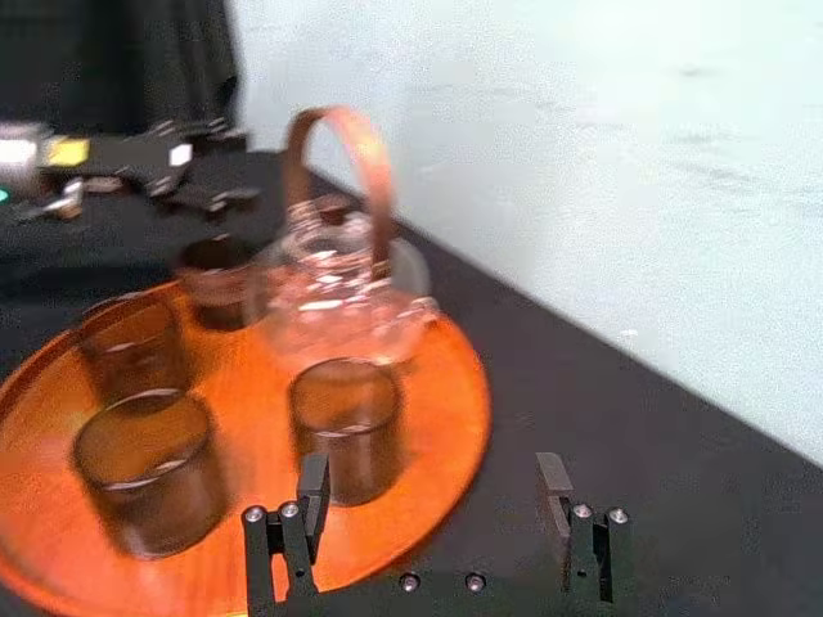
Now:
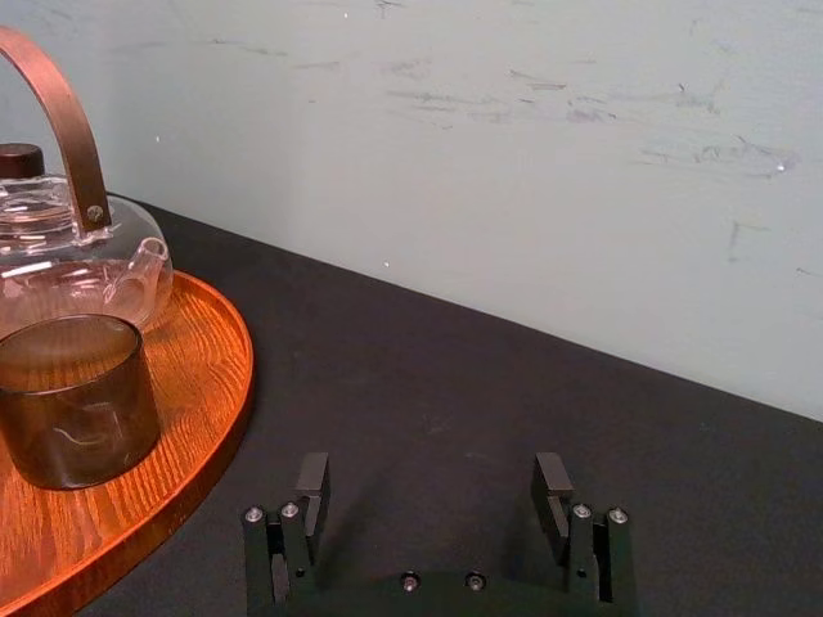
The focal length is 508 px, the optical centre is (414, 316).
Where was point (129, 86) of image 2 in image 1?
[415, 121]
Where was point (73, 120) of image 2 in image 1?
[384, 191]
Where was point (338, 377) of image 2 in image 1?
[564, 453]
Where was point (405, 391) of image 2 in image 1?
[632, 490]
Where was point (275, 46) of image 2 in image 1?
[560, 102]
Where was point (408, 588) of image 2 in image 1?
on the gripper
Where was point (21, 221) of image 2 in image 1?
[326, 265]
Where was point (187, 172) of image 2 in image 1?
[449, 203]
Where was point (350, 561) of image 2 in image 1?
out of view
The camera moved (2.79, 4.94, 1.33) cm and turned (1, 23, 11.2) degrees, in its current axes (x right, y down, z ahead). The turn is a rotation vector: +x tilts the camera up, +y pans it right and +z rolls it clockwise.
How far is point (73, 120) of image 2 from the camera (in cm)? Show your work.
In image 1: (384, 191)
Lens distortion: small
Without the rotation = (384, 191) rotated by (-1, -23, -11.2) degrees = (137, 216)
Disparity in y = 216 - 120 = 96 px
Pixels from centre = 216 - 316 = -100 px
Depth = (focal length * move down - pixels from centre * move ahead) / disparity = (508 * 4.94 - (-100) * 1.33) / 96 = (2509.52 - (-133)) / 96 = 2642.52 / 96 = 27.5 cm
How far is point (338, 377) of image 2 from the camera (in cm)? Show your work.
In image 1: (564, 453)
Lens distortion: small
Without the rotation = (564, 453) rotated by (-1, -23, -11.2) degrees = (381, 445)
Disparity in y = 445 - 377 = 68 px
Pixels from centre = 445 - 316 = 129 px
Depth = (focal length * move down - pixels from centre * move ahead) / disparity = (508 * 4.94 - 129 * 1.33) / 68 = (2509.52 - 171.57) / 68 = 2337.95 / 68 = 34.4 cm
